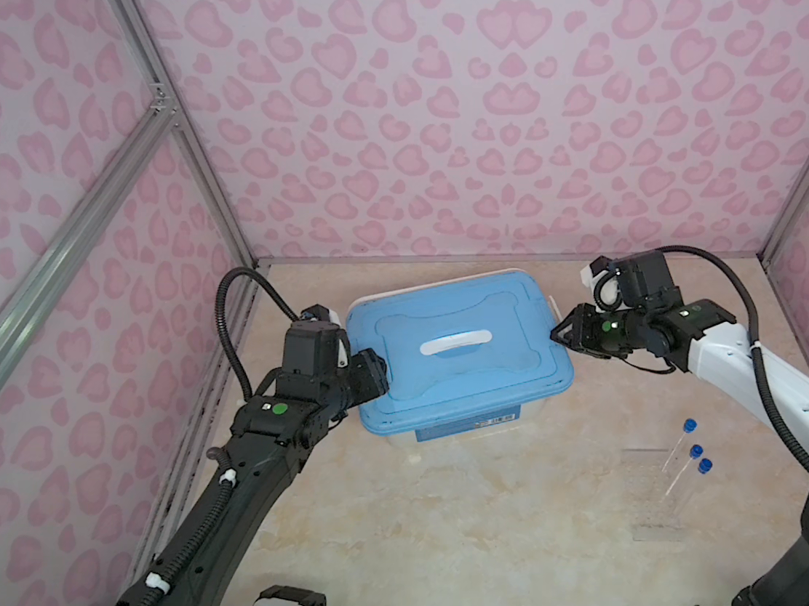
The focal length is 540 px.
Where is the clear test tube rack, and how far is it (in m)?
(668, 521), 0.858 m
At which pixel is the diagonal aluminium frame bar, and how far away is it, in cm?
(86, 219), 73.7 cm
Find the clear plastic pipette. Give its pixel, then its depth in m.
(456, 466), 0.923 m
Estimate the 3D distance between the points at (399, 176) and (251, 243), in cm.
40.1
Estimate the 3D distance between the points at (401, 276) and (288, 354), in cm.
60.9
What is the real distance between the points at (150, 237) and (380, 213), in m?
0.431
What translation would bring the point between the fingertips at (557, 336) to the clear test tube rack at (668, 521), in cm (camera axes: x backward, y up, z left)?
0.8, -29.1, -17.4
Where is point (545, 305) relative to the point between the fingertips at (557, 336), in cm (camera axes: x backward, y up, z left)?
-5.6, 5.0, 1.3
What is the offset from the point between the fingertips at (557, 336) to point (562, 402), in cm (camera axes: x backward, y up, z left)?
-13.7, -12.9, -2.9
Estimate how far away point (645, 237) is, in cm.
123.0
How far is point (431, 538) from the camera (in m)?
0.848
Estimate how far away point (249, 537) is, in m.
0.493
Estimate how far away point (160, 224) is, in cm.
96.0
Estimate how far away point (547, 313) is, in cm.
91.9
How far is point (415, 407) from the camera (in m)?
0.795
